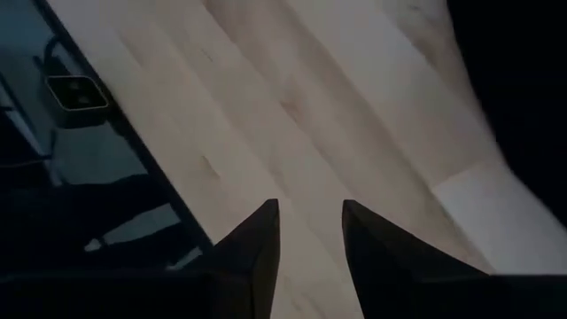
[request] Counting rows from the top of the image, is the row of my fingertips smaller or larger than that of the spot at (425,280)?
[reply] Smaller
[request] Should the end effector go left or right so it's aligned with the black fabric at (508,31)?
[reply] Right
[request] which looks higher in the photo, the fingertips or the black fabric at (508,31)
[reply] The black fabric at (508,31)
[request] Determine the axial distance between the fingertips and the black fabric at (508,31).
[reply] 0.073 m
